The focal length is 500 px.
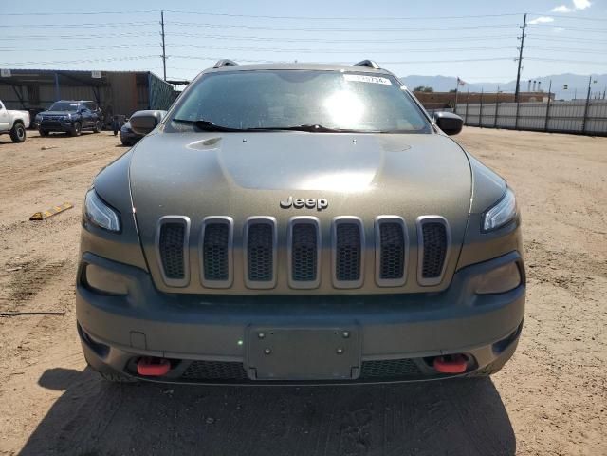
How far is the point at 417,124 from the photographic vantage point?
313 cm

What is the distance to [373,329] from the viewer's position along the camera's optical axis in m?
1.86

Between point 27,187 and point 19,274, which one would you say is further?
point 27,187

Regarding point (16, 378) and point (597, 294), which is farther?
point (597, 294)

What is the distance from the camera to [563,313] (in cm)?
360

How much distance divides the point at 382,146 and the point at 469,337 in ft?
3.58

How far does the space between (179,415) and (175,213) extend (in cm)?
104

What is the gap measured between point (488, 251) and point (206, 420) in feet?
4.88

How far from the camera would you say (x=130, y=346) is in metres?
1.93

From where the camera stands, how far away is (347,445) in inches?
86.3

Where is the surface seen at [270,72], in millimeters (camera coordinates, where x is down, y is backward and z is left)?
(-1095, -3533, 231)

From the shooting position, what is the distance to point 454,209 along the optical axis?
2.03m

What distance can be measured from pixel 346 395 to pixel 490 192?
123 centimetres

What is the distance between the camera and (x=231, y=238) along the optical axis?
73.8 inches

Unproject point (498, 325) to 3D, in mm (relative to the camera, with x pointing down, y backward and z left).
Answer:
(388, -1999, -778)

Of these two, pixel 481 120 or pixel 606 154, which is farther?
pixel 481 120

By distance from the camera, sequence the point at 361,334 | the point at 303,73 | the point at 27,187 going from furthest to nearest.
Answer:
1. the point at 27,187
2. the point at 303,73
3. the point at 361,334

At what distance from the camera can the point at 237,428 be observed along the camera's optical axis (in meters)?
2.29

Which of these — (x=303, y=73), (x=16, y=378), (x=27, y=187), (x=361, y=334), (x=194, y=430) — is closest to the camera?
(x=361, y=334)

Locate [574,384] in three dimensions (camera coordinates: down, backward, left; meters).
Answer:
(0.84, -2.71, -1.47)

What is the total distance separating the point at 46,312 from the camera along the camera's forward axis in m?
3.53

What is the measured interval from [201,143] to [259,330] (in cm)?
121

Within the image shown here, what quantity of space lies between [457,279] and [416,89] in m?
81.8
